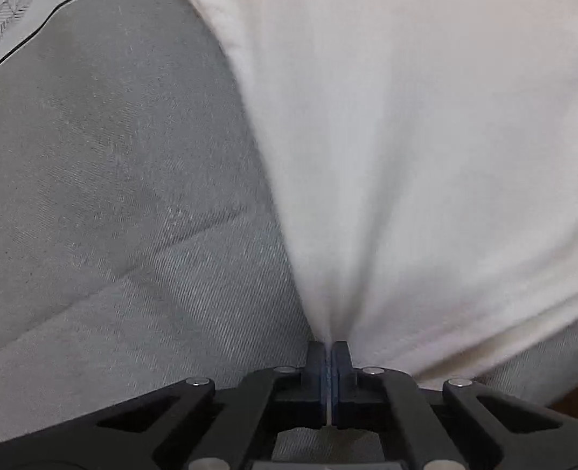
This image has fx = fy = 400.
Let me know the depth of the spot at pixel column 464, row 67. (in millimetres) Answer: 168 millimetres
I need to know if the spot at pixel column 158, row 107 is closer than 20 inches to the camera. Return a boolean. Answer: true
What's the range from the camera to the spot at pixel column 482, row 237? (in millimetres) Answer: 159 millimetres
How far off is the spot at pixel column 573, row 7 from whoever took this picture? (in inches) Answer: 6.5 inches
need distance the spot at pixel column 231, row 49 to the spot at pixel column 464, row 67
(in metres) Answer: 0.114 metres
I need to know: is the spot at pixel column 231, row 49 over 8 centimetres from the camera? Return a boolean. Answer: true
